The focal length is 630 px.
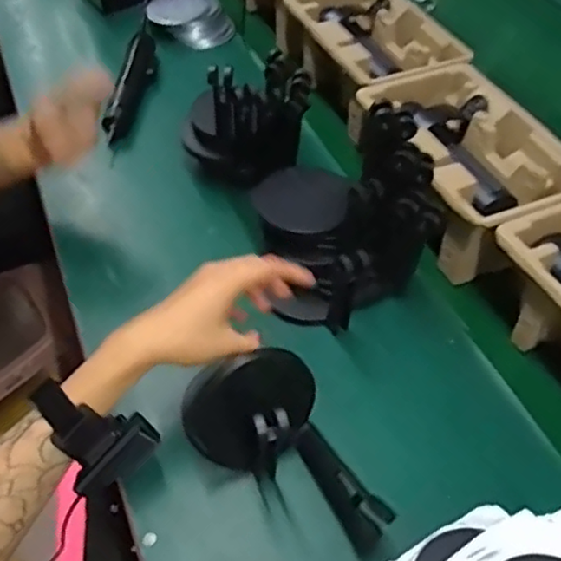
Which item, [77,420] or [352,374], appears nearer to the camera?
[77,420]

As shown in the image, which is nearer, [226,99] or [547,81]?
[226,99]

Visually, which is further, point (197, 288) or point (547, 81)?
point (547, 81)

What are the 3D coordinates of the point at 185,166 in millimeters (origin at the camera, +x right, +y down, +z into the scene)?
(-120, -144, 784)

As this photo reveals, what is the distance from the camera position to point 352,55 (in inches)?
29.15

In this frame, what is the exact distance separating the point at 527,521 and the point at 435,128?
408 mm

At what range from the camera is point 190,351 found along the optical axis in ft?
1.569

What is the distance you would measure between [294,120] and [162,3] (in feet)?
1.336

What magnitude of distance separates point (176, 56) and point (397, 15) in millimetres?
330

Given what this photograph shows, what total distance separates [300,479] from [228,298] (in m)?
0.163

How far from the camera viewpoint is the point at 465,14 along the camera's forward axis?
1271mm

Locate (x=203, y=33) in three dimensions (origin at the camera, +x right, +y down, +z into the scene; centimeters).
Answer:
(-11.6, -37.1, 92.7)

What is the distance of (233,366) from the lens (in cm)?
47.3

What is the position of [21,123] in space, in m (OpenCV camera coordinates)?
(-0.275, -0.167, 0.642)

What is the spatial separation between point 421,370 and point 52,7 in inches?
33.03

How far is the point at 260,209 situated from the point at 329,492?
0.279m

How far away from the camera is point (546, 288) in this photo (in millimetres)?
549

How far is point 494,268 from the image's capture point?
66.5 cm

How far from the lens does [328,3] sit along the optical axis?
2.708 feet

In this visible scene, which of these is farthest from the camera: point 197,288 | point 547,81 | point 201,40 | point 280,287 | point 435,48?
point 547,81

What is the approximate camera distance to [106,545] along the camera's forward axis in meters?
0.687

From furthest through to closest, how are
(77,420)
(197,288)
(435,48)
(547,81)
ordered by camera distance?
(547,81), (435,48), (197,288), (77,420)

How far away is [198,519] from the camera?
0.515 metres
